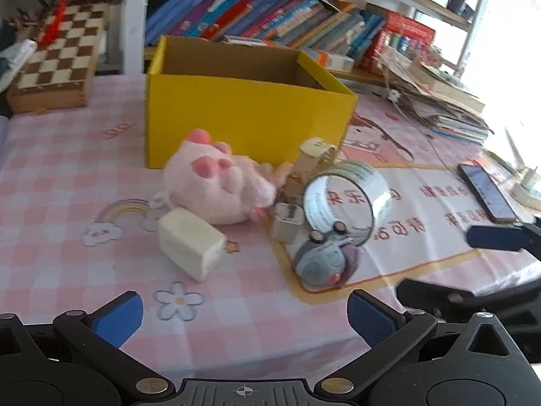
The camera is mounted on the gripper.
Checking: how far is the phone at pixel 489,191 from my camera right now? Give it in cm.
47.2

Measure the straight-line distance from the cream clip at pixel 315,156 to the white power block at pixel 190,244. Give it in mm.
144

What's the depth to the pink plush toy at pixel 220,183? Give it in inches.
10.5

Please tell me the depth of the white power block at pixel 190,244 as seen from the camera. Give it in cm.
23.9

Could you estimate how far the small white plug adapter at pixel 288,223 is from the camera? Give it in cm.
29.5

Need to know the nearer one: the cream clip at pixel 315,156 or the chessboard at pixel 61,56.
cream clip

